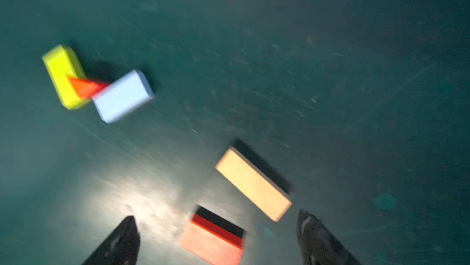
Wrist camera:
Moving the red block @ (204, 238) toward the yellow block @ (61, 59): is that a move to the left or to the right in this view?
A) left
B) right
Answer: A
To reach the red block @ (204, 238), which vertical direction in the picture must the yellow block @ (61, 59) travel?
A) down
B) up
Answer: A
